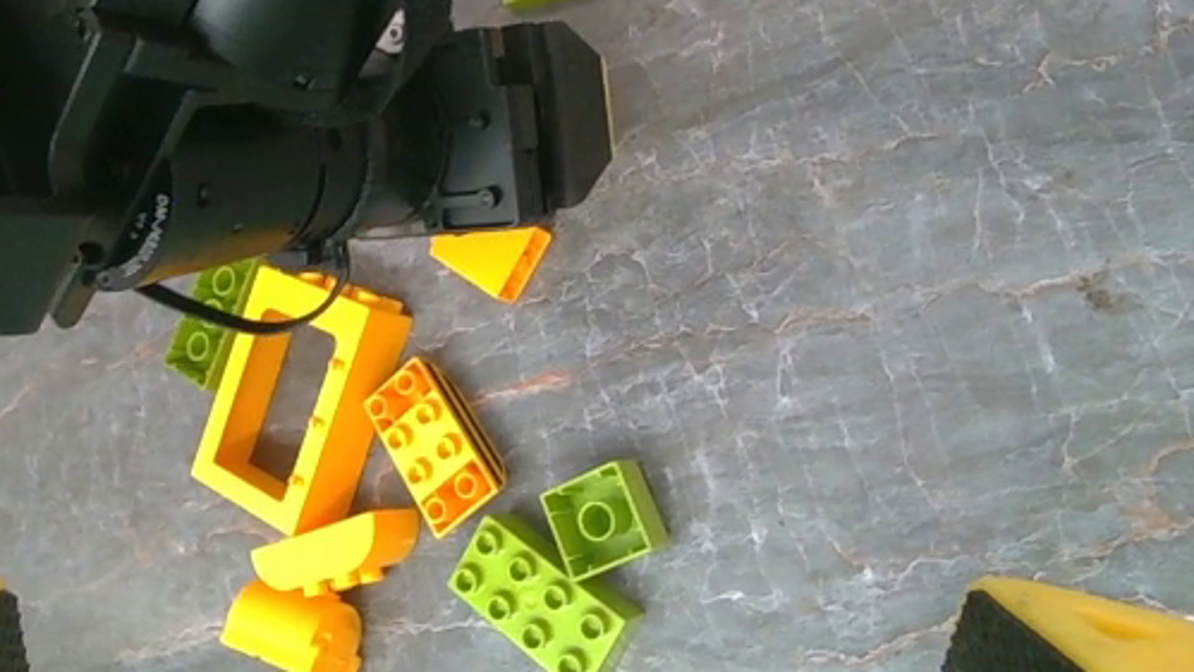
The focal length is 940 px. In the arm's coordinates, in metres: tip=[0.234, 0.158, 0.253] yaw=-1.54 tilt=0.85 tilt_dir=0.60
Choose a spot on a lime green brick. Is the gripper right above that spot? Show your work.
Lime green brick: pixel (606, 524)
Spot straight below the gripper: (882, 526)
Offset right in the picture ≈ -0.088 m
Offset up in the picture ≈ 0.000 m
Picture right, in the arm's axes = (cos(yaw), sin(yaw)) = (cos(-1.54), sin(-1.54)) = (0.031, -1.000)
Picture up, in the arm's axes = (-sin(yaw), cos(yaw)) = (1.000, 0.031)
Move = offset right × picture right + offset up × picture up = -0.088 × (0.031, -1.000) + 0.000 × (1.000, 0.031) = (-0.003, 0.088) m
New position = tip + move = (0.234, 0.158) + (-0.003, 0.088) = (0.231, 0.246) m
Distance to move = √((-0.003)² + 0.088²) = 0.088 m
Lined up (within 0.02 m)? 0.088 ≥ 0.02, so no
